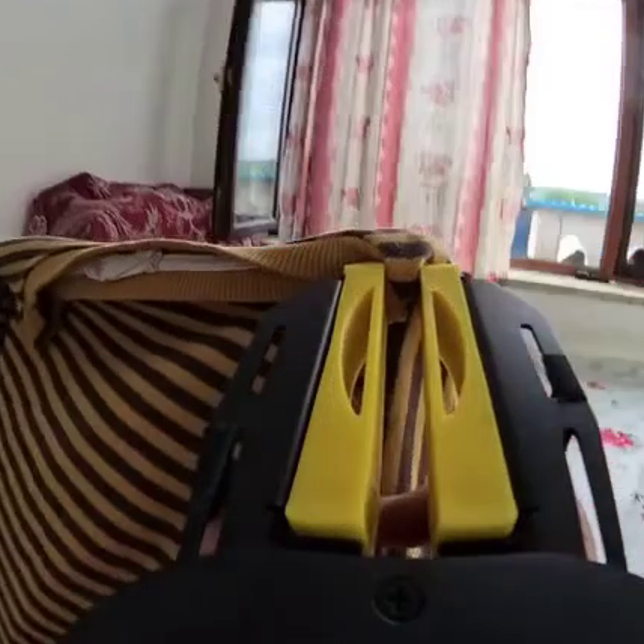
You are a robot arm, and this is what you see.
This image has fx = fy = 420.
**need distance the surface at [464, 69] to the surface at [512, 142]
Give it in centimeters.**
About 46.9 centimeters apart.

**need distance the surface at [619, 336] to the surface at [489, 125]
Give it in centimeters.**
About 137.7 centimeters apart.

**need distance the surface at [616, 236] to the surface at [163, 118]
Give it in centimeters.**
About 287.5 centimeters apart.

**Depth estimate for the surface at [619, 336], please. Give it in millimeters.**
About 1985 millimeters.

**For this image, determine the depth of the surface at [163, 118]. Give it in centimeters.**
Roughly 236.7 centimeters from the viewpoint.

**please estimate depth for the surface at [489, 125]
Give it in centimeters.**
189.5 centimeters.

